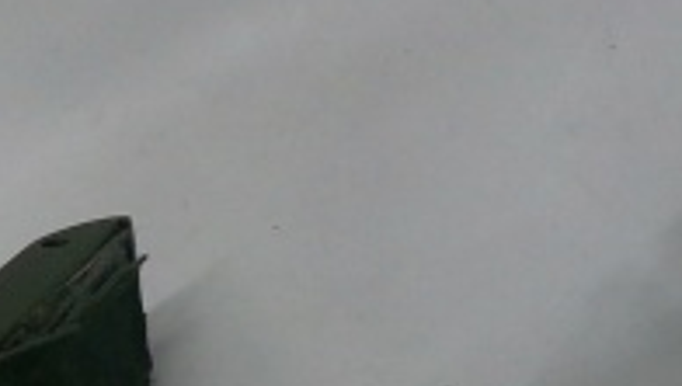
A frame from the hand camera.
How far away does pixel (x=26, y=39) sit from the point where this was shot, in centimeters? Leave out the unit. 13.6
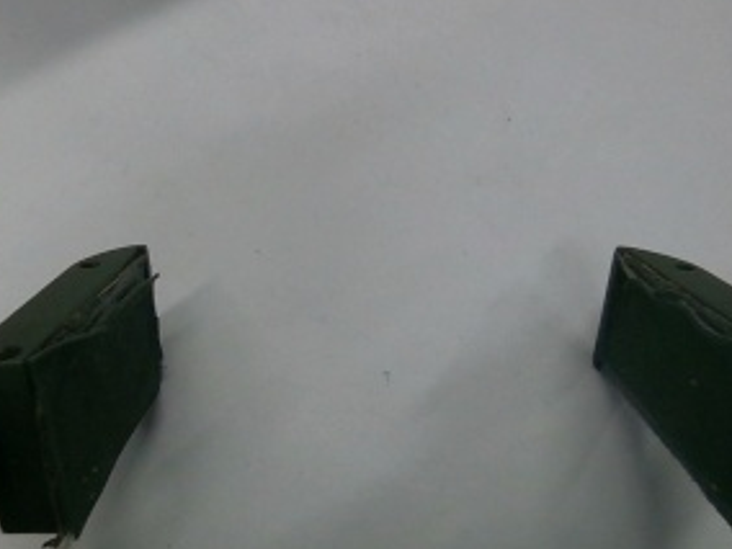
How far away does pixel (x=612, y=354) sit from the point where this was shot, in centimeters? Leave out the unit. 9.4
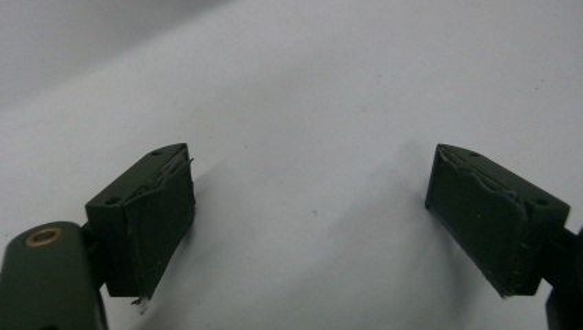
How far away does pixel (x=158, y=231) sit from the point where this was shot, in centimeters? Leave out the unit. 7.2
